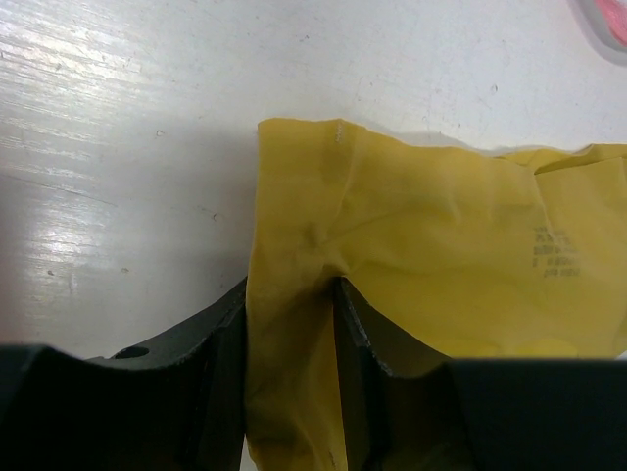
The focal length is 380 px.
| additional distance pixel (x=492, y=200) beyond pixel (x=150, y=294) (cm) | 3.3 |
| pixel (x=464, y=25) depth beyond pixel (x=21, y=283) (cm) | 4.1 |
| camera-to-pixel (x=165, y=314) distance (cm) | 14.2 |
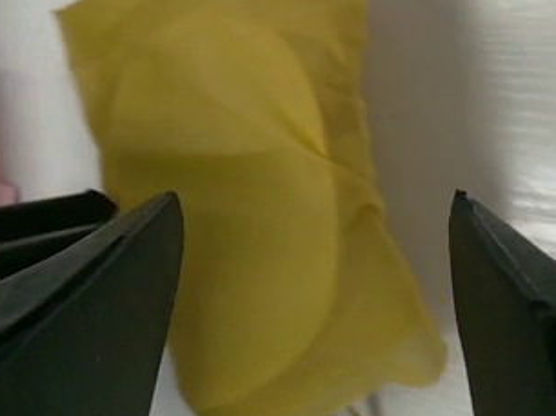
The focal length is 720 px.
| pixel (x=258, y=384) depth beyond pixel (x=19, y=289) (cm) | 12.8 |
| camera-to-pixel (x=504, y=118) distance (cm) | 21.4 |
